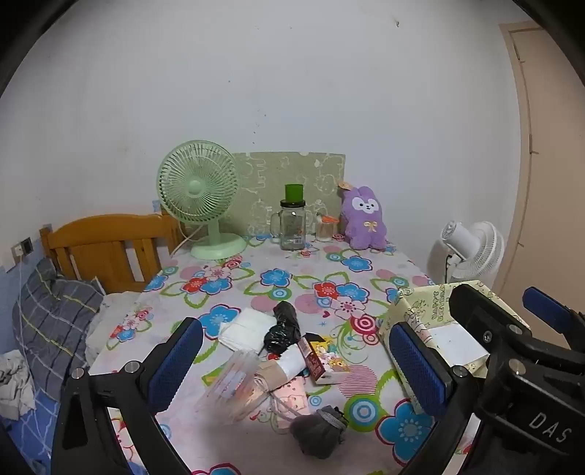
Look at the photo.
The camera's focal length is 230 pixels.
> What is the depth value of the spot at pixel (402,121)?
Roughly 0.637 m from the viewpoint.
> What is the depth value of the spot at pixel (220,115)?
Roughly 0.592 m from the viewpoint.
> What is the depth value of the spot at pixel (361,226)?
Roughly 0.652 m from the viewpoint.
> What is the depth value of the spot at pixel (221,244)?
Roughly 0.637 m from the viewpoint.
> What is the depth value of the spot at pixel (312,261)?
Roughly 0.591 m from the viewpoint.
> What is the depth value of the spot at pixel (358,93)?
Roughly 0.593 m from the viewpoint.
